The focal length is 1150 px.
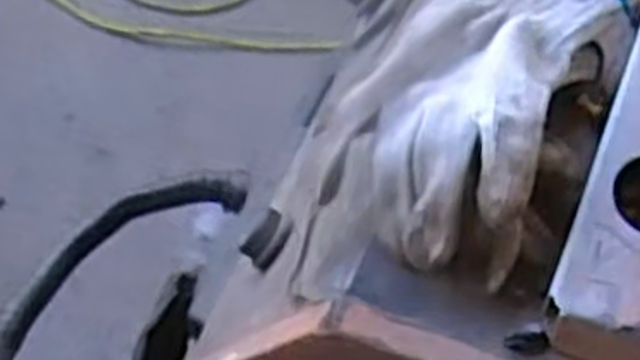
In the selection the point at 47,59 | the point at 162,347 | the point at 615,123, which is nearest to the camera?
the point at 615,123

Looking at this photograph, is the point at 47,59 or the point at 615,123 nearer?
the point at 615,123

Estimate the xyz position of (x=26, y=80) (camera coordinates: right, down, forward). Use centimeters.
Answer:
(-41.0, -14.1, 166.6)

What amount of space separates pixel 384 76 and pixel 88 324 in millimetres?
952

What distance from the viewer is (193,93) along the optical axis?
1645 mm

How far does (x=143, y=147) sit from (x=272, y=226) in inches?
38.01

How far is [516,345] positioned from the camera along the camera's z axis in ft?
1.691

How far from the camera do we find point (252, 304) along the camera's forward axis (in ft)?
2.213

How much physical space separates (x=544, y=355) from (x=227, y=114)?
113.8cm

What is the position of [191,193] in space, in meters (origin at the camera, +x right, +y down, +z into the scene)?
(-0.089, 0.009, 0.818)

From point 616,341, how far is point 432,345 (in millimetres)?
82

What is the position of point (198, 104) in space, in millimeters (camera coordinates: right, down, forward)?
(-168, -107, 1635)

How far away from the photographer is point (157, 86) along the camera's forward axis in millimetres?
1661

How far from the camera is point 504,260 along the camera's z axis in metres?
0.512

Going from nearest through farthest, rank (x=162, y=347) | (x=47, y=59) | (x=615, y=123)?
1. (x=615, y=123)
2. (x=162, y=347)
3. (x=47, y=59)

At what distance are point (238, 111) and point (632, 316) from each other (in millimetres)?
1166

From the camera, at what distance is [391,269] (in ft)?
1.771

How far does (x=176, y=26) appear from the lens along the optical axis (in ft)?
5.656

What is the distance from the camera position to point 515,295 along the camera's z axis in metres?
0.522

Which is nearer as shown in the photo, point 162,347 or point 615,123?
point 615,123

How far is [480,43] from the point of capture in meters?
0.556

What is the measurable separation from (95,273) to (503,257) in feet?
3.180
